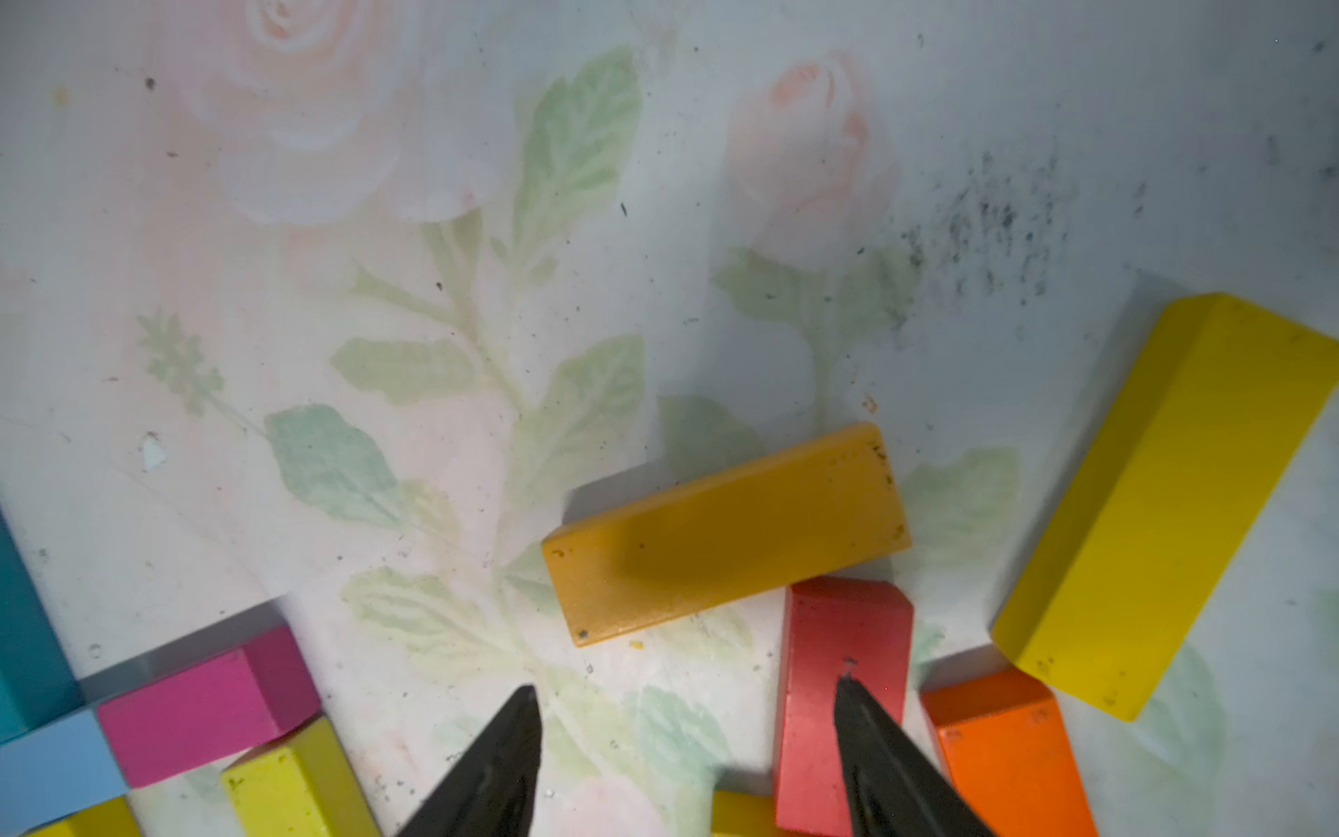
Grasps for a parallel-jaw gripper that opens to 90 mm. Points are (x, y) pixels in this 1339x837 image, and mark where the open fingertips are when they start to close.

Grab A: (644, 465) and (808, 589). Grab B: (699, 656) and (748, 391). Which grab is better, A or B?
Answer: B

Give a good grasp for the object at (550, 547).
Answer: [[693, 436], [750, 619]]

